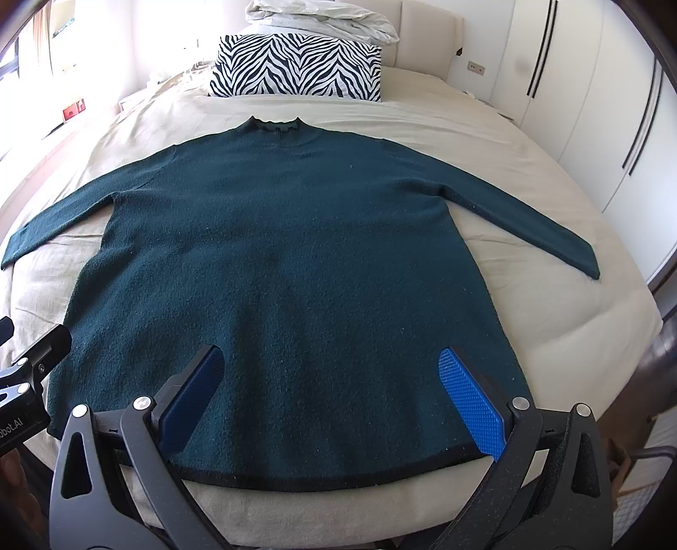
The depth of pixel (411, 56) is 134.0 cm.
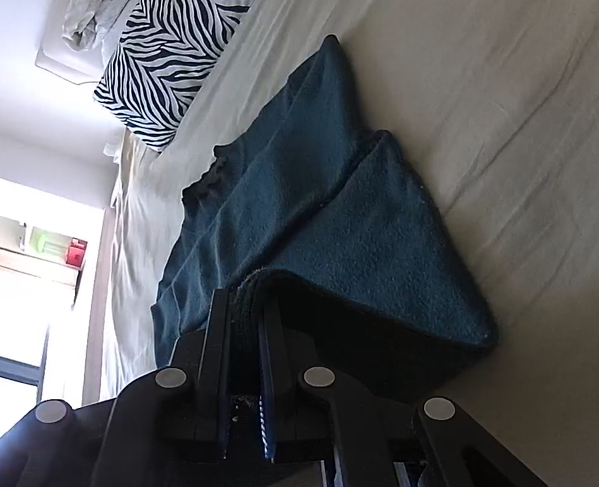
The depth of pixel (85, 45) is 98.1 cm.
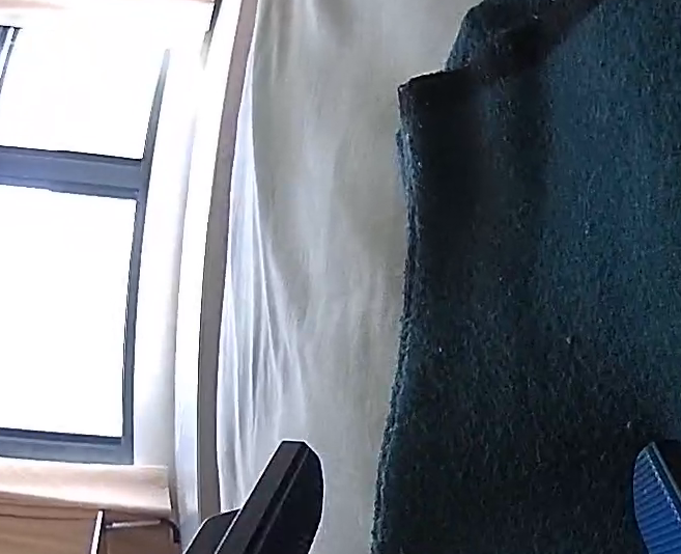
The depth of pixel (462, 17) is 19.4 cm.
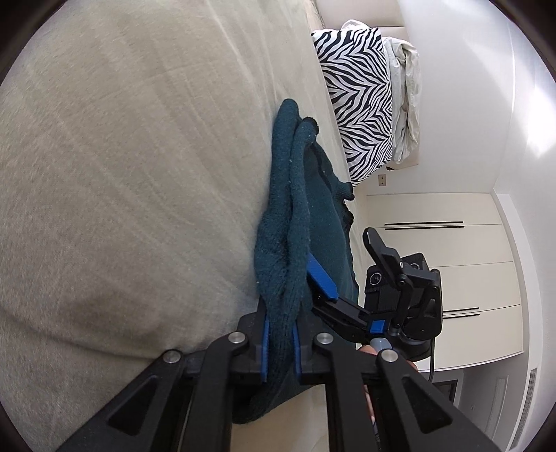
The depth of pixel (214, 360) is 6.4 cm.
